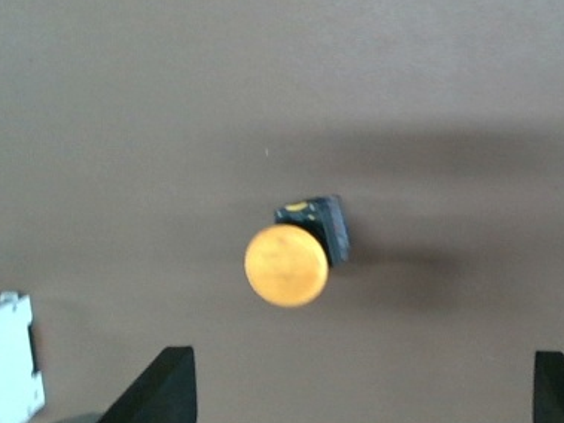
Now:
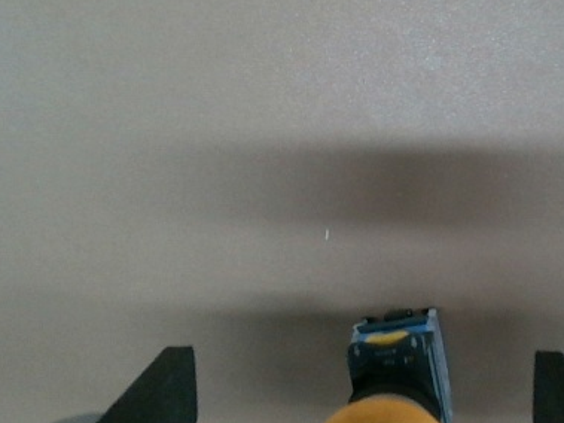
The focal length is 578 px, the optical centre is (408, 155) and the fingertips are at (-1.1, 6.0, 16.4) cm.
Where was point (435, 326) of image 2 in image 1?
[335, 204]
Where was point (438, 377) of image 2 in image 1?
[330, 229]
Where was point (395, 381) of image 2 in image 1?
[299, 226]
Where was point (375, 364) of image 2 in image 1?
[291, 222]
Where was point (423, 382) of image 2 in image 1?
[317, 229]
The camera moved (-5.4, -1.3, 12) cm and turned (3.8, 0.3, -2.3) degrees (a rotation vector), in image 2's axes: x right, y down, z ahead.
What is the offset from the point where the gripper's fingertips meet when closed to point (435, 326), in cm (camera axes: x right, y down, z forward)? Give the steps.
Match in image 1: (335, 204)
Lens distortion: small
Without the rotation = (335, 204) rotated by (-3.8, -0.3, 2.3) degrees = (329, 240)
Disparity in x = 329 - 435 = -106 px
Pixels from centre = 329 - 408 = -79 px
Depth = (focal length × move right - pixels from centre × move ahead) / disparity = (578 × (-5.4) - (-79) × 12) / (-106) = (-3121.2 - (-948)) / (-106) = -2173.2 / (-106) = 20.5 cm
Right of the camera = (x - centre x) × depth / focal length = (435 - 408) × 20.5 / 578 = 1.0 cm
Down from the camera = (y - centre y) × depth / focal length = (326 - 155) × 20.5 / 578 = 6.1 cm
From the fingertips = (right, down, depth) - fingertips = (1.0, 6.1, 20.5) - (-1.1, 6.0, 16.4) = (2.1, 0.1, 4.1) cm
Between the fingers? no
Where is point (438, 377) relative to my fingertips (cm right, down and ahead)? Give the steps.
Match in image 1: (330, 229)
Lens distortion: small
Without the rotation = (330, 229) rotated by (-3.8, -0.3, 2.3) degrees = (322, 265)
Disparity in x = 322 - 438 = -116 px
Pixels from centre = 322 - 408 = -86 px
Depth = (focal length × move right - pixels from centre × move ahead) / disparity = (578 × (-5.4) - (-86) × 12) / (-116) = (-3121.2 - (-1032)) / (-116) = -2089.2 / (-116) = 18.0 cm
Right of the camera = (x - centre x) × depth / focal length = (438 - 408) × 18.0 / 578 = 0.9 cm
Down from the camera = (y - centre y) × depth / focal length = (377 - 155) × 18.0 / 578 = 6.9 cm
From the fingertips = (right, down, depth) - fingertips = (0.9, 6.9, 18.0) - (-1.1, 6.0, 16.4) = (2.0, 0.9, 1.6) cm
Between the fingers? maybe
